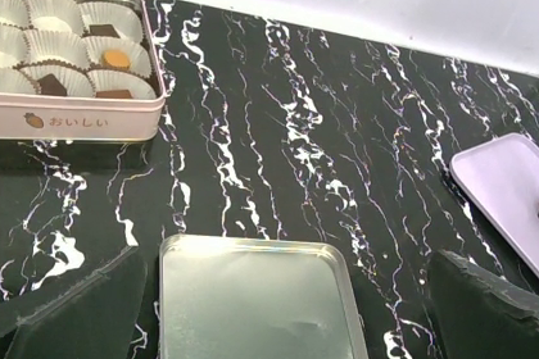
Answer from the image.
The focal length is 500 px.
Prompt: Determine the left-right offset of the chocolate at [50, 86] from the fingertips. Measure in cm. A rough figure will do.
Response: 24 centimetres to the left.

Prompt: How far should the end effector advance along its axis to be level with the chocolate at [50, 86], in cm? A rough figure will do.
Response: About 31 centimetres.

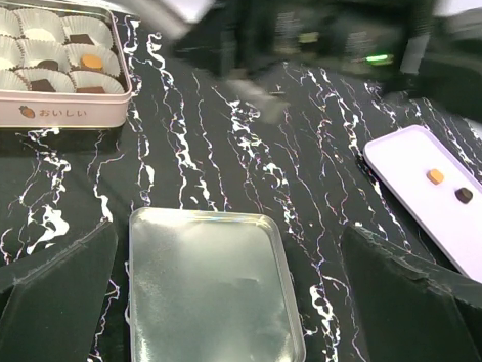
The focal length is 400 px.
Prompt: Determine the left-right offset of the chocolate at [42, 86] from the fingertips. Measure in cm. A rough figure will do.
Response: 23 centimetres to the left.

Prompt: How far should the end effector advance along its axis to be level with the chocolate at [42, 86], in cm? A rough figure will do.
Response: About 32 centimetres.

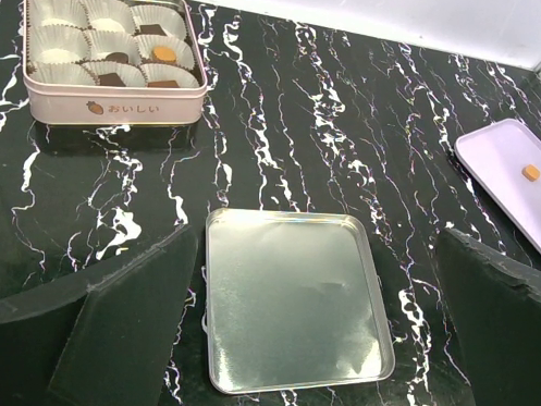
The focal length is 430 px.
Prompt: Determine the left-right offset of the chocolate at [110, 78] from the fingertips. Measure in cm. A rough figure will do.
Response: 24 centimetres to the left.

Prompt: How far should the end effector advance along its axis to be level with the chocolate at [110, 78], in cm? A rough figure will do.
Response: About 32 centimetres.

